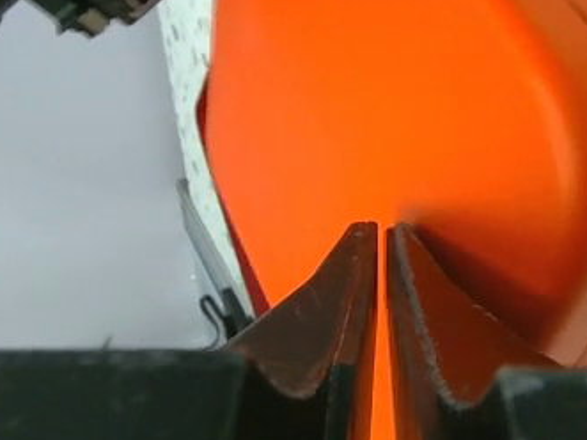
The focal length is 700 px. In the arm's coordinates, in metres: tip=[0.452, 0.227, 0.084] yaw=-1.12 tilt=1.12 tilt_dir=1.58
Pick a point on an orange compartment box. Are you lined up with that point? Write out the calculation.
Orange compartment box: at (492, 39)
Spot straight below the gripper: (383, 232)
Offset right in the image: about 0.029 m
Offset up in the image: about 0.051 m
Image right, in the arm's axes = (cos(yaw), sin(yaw)) = (cos(-1.12), sin(-1.12)) = (0.436, -0.900)
Image up, in the arm's axes = (-sin(yaw), cos(yaw)) = (0.900, 0.436)
Move = offset right * image right + offset up * image up = 0.029 * (0.436, -0.900) + 0.051 * (0.900, 0.436) = (0.059, -0.004) m
Target = tip + move = (0.452, 0.227) + (0.059, -0.004) = (0.511, 0.223) m
Length of the move = sqrt(0.059^2 + (-0.004)^2) = 0.059 m
Lined up (within 0.02 m)? 0.059 >= 0.02, so no
